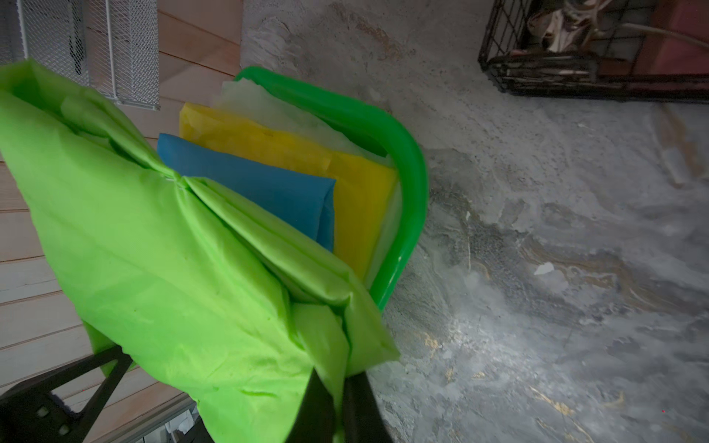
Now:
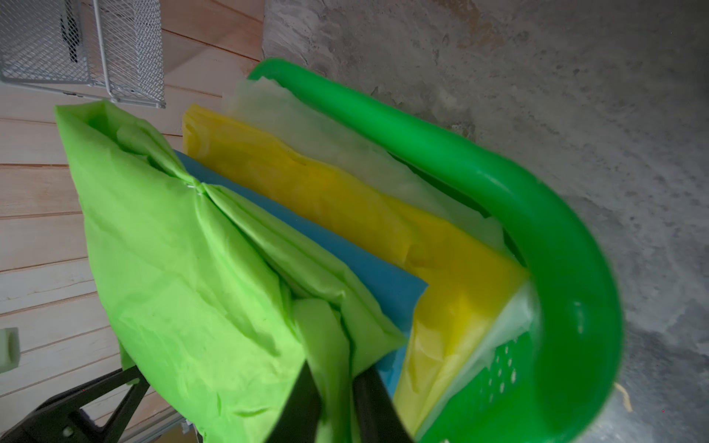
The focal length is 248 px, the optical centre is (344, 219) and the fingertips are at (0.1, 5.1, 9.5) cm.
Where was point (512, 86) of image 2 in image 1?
[410, 83]
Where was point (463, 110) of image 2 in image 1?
[385, 101]
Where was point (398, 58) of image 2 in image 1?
[342, 68]
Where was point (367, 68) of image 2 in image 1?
[321, 77]
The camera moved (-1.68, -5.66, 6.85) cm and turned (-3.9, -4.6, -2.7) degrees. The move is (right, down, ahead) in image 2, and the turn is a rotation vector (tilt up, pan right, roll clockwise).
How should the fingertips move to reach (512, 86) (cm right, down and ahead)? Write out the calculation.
In image 1: (410, 83)
Lens distortion: small
Without the rotation = (410, 83) rotated by (3.9, 4.6, 2.7) degrees = (442, 60)
Parallax in x = 442 - 512 = -70 px
Pixels from centre = 442 - 344 = 98 px
Depth = (focal length * move right - pixels from centre * move ahead) / parallax = (248 * (-1.68) - 98 * 6.85) / (-70) = (-416.64 - 671.3) / (-70) = -1087.94 / (-70) = 15.5 cm
Right of the camera ~ 10.5 cm
Down from the camera ~ -7.8 cm
Offset = (right, down, depth) - fingertips = (10.5, -7.8, 15.5) - (0.1, 5.1, 9.5) = (10.4, -12.9, 6.0) cm
Between the fingers? no
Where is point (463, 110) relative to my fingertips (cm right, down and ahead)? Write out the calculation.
In image 1: (385, 101)
Lens distortion: small
Without the rotation = (385, 101) rotated by (3.9, 4.6, 2.7) degrees = (414, 80)
Parallax in x = 414 - 463 = -49 px
Pixels from centre = 414 - 344 = 70 px
Depth = (focal length * move right - pixels from centre * move ahead) / parallax = (248 * (-1.68) - 70 * 6.85) / (-49) = (-416.64 - 479.5) / (-49) = -896.14 / (-49) = 18.3 cm
Right of the camera ~ 8.8 cm
Down from the camera ~ -7.6 cm
Offset = (right, down, depth) - fingertips = (8.8, -7.6, 18.3) - (0.1, 5.1, 9.5) = (8.7, -12.7, 8.8) cm
Between the fingers? no
